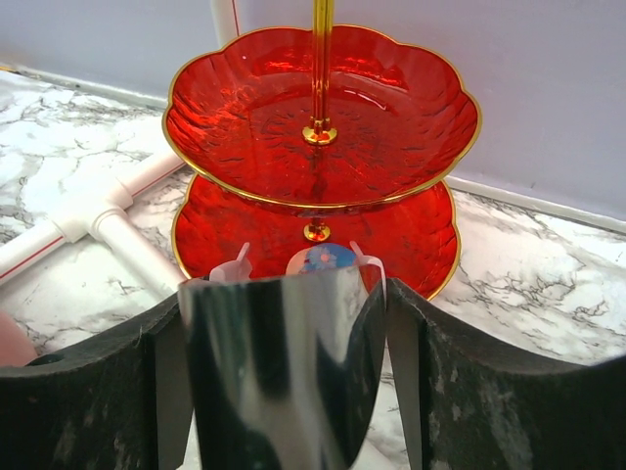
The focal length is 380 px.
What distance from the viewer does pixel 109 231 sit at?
1.068 ft

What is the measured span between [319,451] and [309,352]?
2.7 cm

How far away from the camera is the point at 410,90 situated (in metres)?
0.271

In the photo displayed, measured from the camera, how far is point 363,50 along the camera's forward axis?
0.286 meters

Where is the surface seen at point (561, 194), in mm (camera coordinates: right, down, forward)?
(247, -44, 382)

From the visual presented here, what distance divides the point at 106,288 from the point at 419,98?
0.958 feet

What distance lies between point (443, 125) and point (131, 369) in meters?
0.230

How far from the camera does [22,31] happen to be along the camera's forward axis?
0.518m

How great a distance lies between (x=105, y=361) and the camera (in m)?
0.072

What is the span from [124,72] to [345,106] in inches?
14.78

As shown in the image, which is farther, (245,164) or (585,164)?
(585,164)

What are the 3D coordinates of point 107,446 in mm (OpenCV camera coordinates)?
(-39, 39, 71)

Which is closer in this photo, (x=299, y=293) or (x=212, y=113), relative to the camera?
(x=299, y=293)

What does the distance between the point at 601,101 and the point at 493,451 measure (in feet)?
1.168

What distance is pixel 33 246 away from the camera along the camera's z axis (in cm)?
32.0

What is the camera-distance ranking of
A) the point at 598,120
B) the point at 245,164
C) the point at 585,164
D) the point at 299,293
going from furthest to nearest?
the point at 585,164 > the point at 598,120 > the point at 245,164 > the point at 299,293

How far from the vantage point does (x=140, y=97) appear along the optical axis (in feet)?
1.642

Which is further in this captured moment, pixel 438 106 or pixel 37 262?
pixel 37 262

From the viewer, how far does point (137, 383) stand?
0.273 ft

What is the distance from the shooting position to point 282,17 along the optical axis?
364 millimetres

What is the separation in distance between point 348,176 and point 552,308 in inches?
8.21

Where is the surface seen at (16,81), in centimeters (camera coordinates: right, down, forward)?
(-41.2, -21.4, 52.1)

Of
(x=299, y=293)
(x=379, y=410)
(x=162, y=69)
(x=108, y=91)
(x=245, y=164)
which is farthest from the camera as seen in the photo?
(x=108, y=91)
